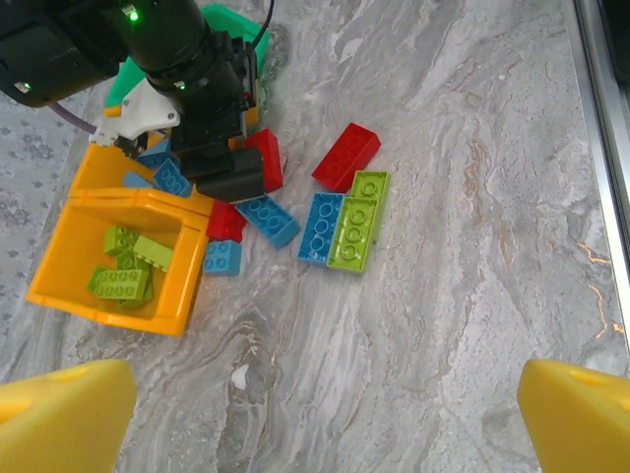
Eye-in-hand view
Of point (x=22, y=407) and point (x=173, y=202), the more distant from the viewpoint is point (x=173, y=202).
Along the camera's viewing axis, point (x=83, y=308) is thirty-six centimetres out.
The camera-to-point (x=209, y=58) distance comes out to twenty-seven centimetres.
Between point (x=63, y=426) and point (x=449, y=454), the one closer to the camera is point (x=63, y=426).
